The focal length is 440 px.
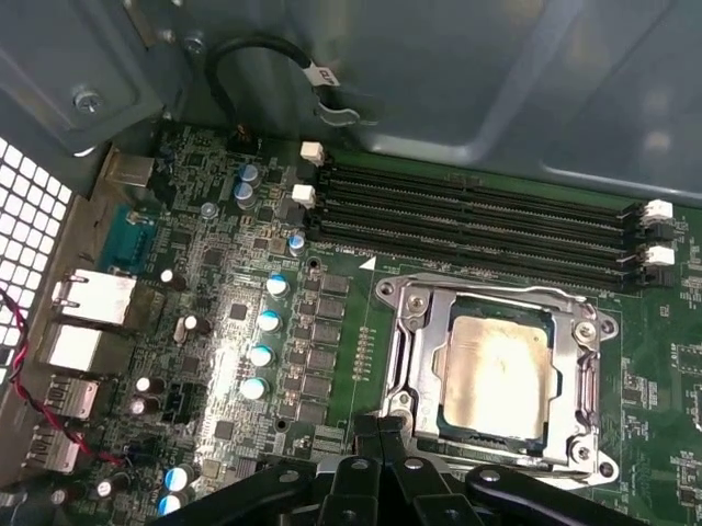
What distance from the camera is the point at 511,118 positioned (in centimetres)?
16.6

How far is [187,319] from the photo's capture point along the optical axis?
16.6 centimetres

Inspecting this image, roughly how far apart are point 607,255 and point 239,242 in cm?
15.8

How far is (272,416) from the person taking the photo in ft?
0.552

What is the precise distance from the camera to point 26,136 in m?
0.127

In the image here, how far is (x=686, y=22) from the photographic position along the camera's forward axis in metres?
0.116

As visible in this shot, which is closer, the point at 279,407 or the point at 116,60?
the point at 116,60

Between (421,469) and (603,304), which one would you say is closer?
(421,469)

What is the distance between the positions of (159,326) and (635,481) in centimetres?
19.7

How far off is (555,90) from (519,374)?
104 millimetres

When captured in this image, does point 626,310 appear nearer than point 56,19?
No

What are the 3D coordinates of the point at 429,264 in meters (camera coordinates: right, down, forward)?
(0.035, -0.001, 0.186)

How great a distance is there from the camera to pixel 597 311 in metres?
0.181

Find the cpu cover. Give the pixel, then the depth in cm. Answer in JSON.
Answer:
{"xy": [422, 301], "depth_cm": 17.6}

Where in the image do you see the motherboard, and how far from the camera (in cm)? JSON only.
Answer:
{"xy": [241, 219], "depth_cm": 18.9}

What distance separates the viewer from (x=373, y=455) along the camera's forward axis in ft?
0.405

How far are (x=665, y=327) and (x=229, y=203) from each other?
0.194m

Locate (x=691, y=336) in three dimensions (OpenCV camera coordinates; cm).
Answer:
(14.5, 2.9, 18.1)

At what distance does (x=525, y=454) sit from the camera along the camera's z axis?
6.41 inches
